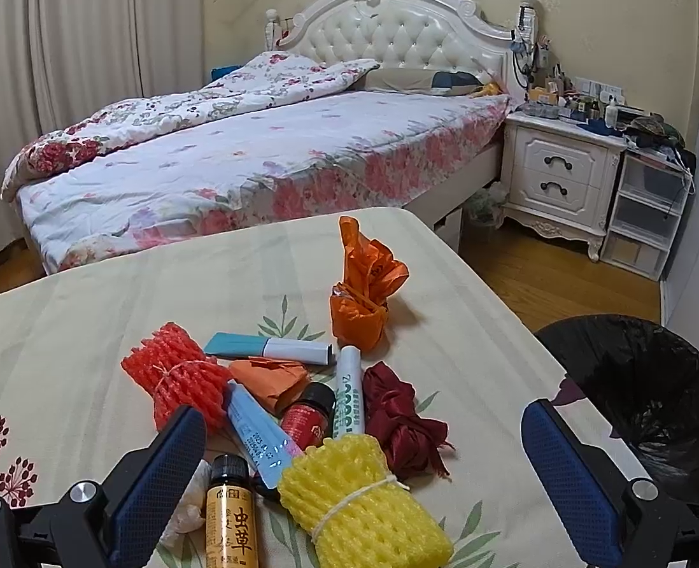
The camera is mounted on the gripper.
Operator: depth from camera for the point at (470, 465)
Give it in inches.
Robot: Somewhere near 7 inches.
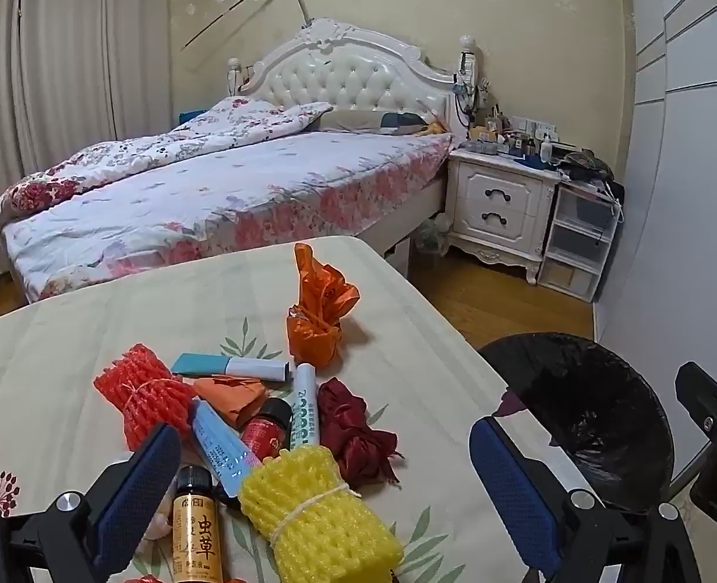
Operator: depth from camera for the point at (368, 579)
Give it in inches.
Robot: Somewhere near 4 inches.
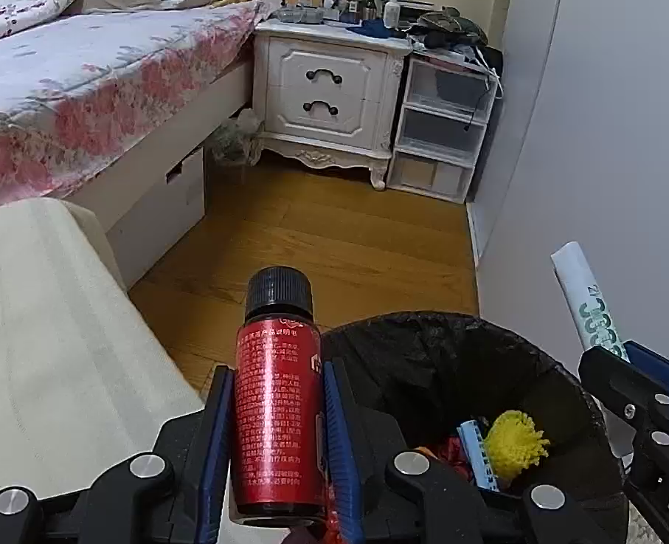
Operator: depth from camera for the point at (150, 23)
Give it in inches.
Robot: Somewhere near 42 inches.
